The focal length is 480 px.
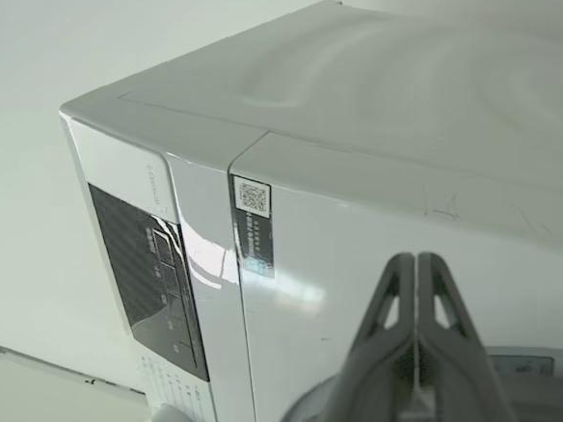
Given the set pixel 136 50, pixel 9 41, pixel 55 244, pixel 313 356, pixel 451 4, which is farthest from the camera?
pixel 55 244

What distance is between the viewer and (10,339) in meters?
1.944

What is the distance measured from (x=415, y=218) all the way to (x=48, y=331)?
1.815 meters

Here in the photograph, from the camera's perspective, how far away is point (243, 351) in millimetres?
350

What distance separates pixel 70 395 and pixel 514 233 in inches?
74.52

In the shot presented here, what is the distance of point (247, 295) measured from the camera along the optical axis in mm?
316

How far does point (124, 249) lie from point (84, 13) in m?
0.839

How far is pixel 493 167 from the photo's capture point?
0.897 feet

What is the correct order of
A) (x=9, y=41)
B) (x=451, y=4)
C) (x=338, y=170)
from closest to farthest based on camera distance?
(x=338, y=170) < (x=451, y=4) < (x=9, y=41)

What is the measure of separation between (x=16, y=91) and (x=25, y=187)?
27.6 cm

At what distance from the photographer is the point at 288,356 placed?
32.6 cm

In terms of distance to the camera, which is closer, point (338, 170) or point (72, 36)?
point (338, 170)

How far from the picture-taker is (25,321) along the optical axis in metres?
1.822

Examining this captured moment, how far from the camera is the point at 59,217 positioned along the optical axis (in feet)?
4.685

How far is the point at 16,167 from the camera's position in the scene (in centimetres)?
139.3

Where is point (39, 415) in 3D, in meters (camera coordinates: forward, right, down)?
(1.732, -0.770, 0.668)

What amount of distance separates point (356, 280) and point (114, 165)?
164 mm

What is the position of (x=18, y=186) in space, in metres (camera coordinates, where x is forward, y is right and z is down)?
(1.433, -0.658, -0.059)

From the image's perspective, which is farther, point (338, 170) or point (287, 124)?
point (287, 124)

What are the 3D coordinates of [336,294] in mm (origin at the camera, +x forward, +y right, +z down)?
(277, 31, 48)

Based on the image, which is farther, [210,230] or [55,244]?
[55,244]

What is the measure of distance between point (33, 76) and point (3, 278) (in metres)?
0.788

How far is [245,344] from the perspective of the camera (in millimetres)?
344
